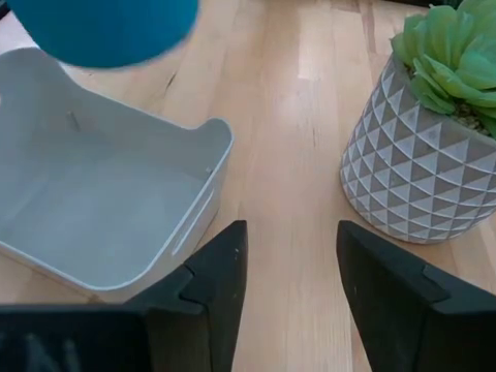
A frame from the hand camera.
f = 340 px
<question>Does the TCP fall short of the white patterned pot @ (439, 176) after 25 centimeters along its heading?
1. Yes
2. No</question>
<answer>2</answer>
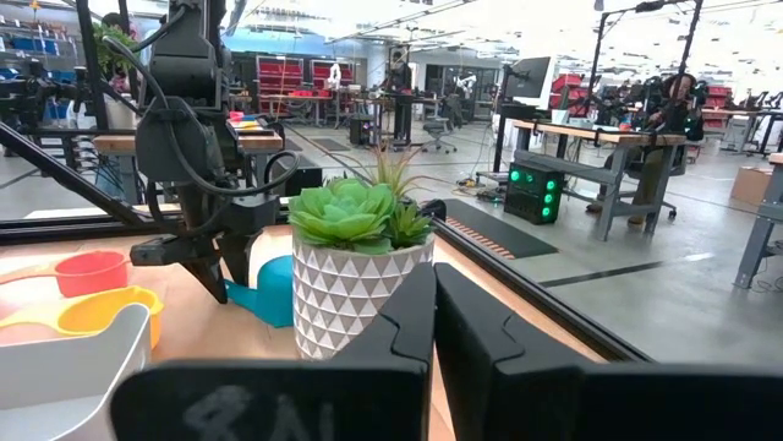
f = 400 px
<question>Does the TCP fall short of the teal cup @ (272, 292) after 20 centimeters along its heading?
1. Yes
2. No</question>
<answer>1</answer>
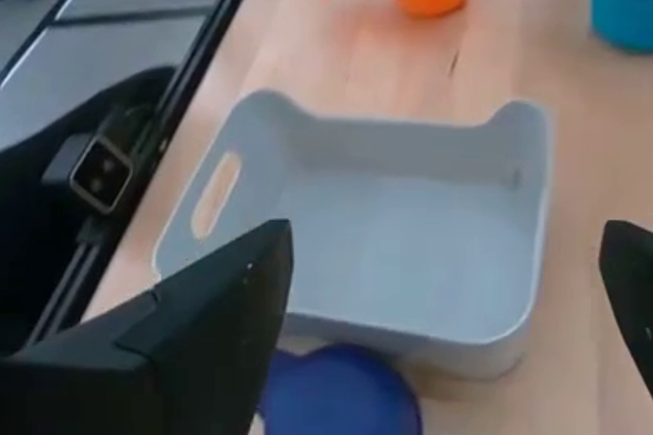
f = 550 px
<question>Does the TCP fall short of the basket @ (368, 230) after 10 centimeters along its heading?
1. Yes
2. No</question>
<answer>1</answer>
